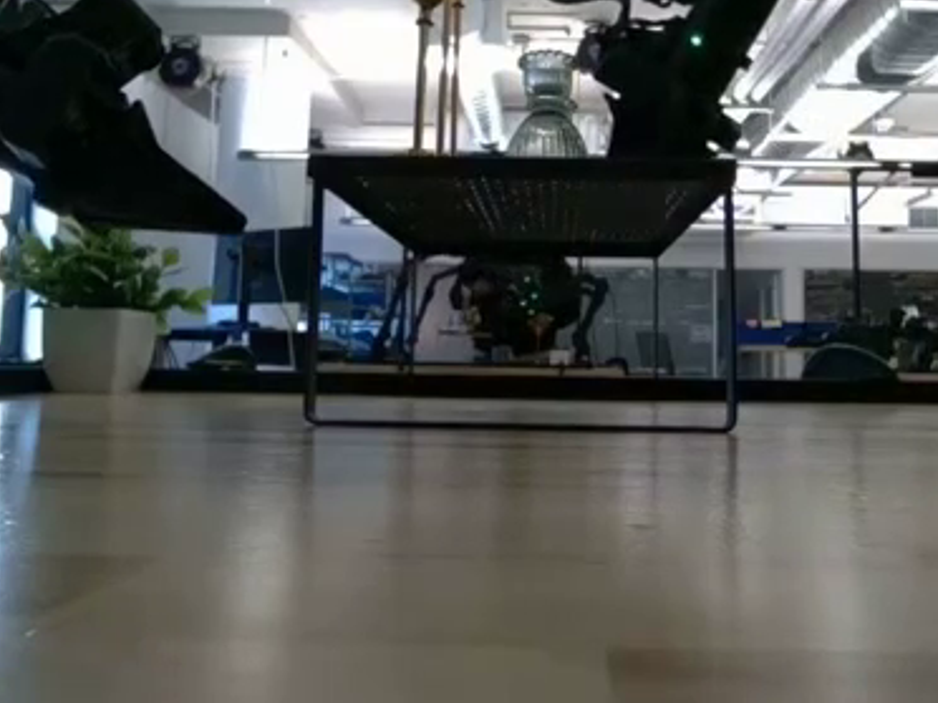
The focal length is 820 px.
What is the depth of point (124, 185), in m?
0.412
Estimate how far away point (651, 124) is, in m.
0.600
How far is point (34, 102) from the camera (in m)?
0.338
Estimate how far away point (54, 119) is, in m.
0.339
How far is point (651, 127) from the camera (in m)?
0.600
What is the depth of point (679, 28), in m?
0.638
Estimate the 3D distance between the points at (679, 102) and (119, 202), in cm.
36.9
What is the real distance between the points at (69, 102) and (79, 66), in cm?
1.6
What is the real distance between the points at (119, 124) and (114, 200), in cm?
3.7
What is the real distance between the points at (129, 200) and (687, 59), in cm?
40.5
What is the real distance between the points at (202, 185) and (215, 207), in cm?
1.3
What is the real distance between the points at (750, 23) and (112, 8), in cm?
42.9
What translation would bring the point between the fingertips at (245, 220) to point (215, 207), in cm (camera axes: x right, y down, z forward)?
-1.1, -0.6, -1.3
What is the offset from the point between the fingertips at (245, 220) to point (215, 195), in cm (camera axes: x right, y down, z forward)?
-1.1, -1.2, -1.3
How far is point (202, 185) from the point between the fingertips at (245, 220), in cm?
2.9
